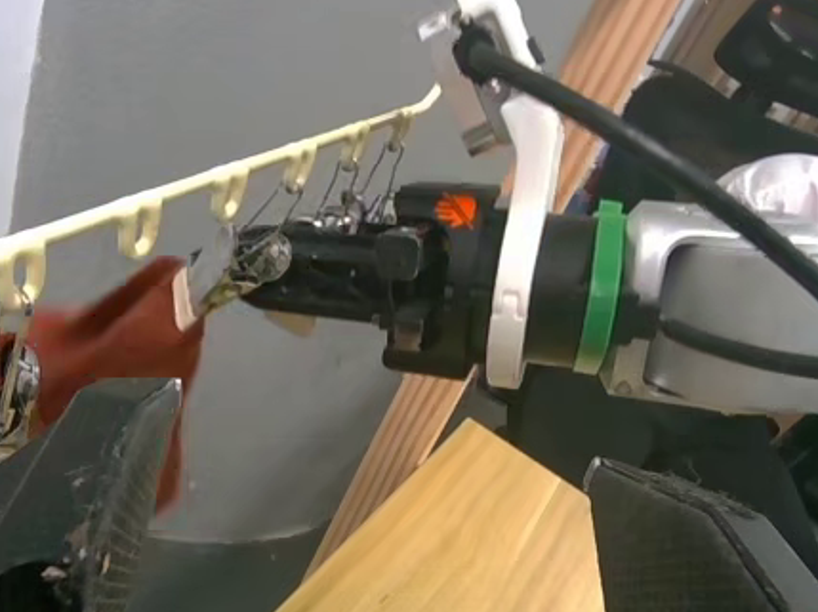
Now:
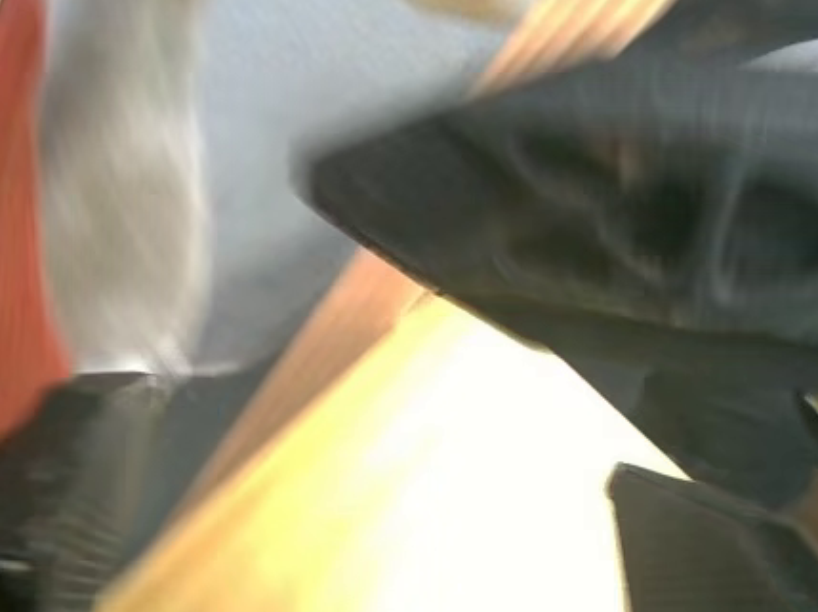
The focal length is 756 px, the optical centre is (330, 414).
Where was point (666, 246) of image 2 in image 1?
moved
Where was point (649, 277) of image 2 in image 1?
moved
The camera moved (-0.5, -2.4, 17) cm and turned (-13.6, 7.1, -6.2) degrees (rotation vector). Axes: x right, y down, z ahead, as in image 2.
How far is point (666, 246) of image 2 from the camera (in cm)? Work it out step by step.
In image 1: it moved, so can't triangulate
Depth ≈ 6.9 cm
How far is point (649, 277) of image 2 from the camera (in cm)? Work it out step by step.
In image 1: it moved, so can't triangulate
Depth ≈ 7.2 cm
